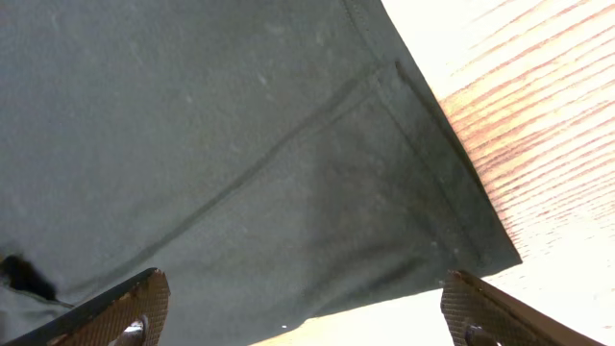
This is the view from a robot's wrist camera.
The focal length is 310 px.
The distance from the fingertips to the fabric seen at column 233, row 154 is 143 millimetres.
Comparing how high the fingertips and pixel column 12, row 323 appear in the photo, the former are higher.
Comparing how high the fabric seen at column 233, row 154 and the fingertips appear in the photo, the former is higher.
